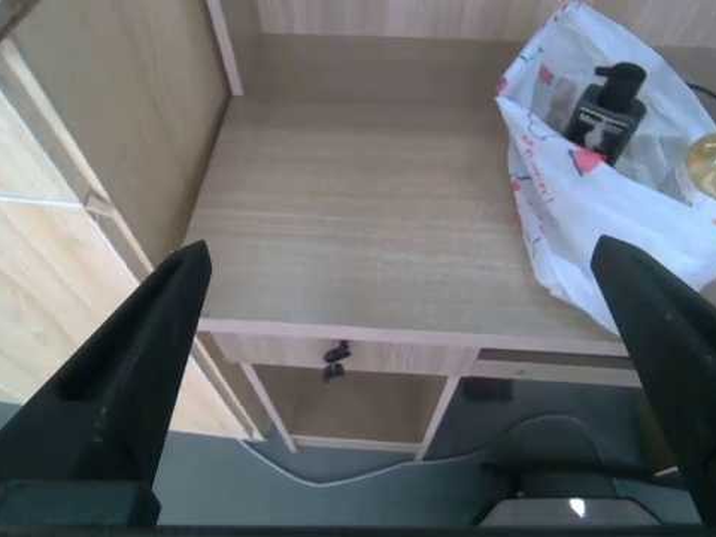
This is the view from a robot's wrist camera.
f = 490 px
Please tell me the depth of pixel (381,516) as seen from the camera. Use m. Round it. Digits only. 1.00
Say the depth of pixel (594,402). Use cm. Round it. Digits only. 114
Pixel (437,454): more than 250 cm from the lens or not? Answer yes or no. no
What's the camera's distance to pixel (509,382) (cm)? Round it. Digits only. 117
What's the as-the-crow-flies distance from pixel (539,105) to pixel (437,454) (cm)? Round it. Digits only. 77
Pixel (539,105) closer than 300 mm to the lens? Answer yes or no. no
